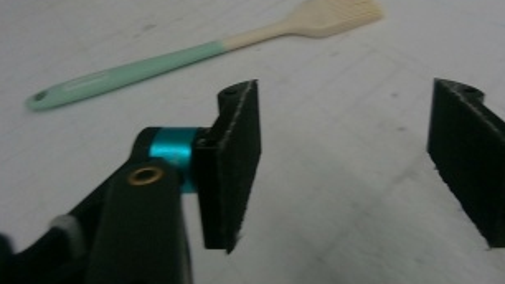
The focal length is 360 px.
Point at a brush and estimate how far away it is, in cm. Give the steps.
Position in the image: (207, 52)
Edge pixels: (40, 91), (375, 2)
Span in pixels = √((375 - 40)² + (91 - 2)²) = 347 px
Real span ≈ 19.5 cm
Depth = focal length × real span / span in pixels = 360 × 19.5 / 347 = 20.2 cm
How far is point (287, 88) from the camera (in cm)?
18.1
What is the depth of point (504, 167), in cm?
6.9
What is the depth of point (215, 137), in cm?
7.3
